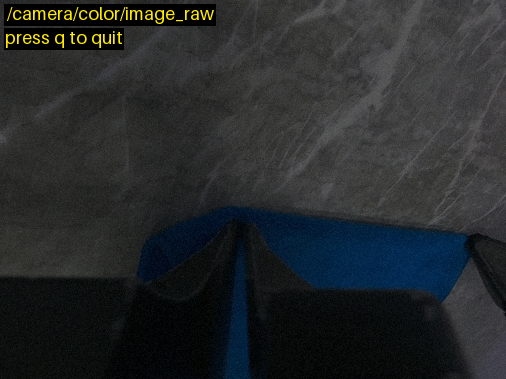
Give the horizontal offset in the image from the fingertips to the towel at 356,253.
3.0in to the right
